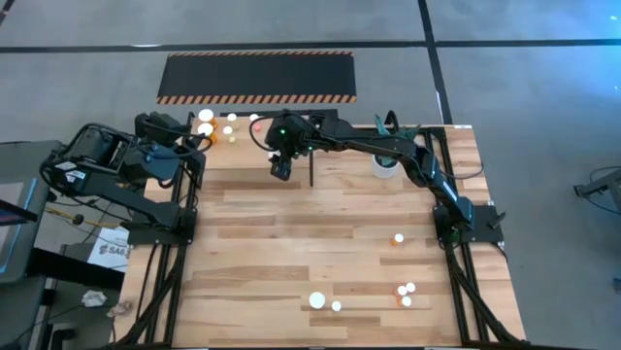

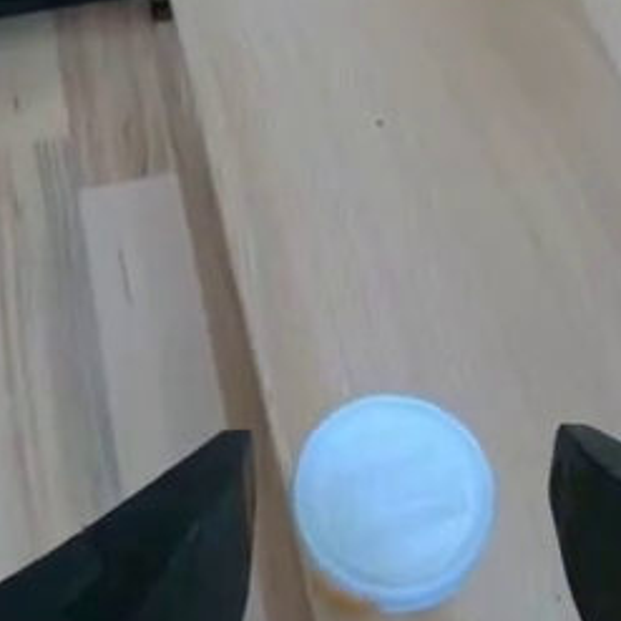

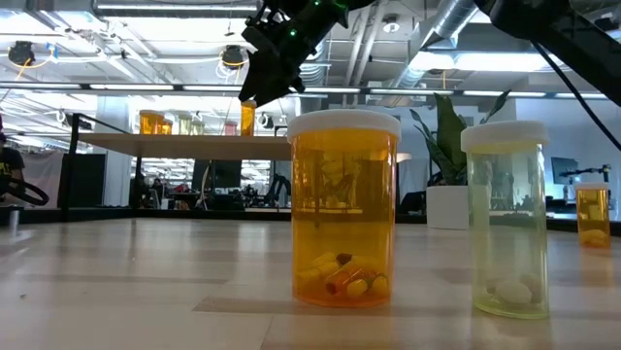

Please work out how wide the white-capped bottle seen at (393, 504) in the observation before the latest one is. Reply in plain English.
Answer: Roughly 2.6 cm.
